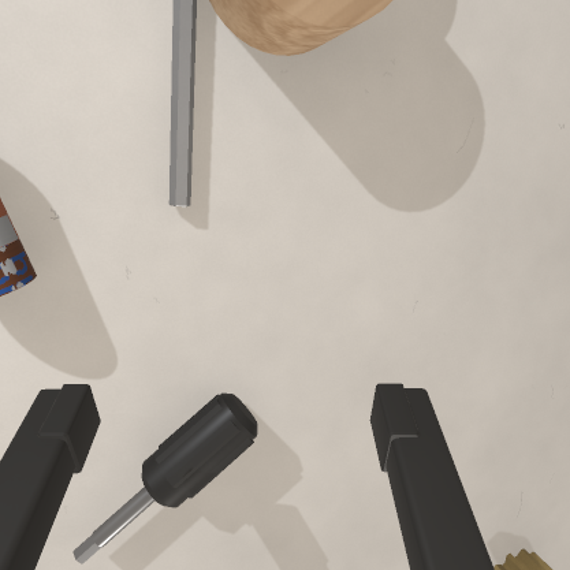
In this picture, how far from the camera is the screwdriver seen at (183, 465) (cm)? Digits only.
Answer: 17.5
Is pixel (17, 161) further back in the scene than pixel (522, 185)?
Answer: no
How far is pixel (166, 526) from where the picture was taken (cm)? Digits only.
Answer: 20.6
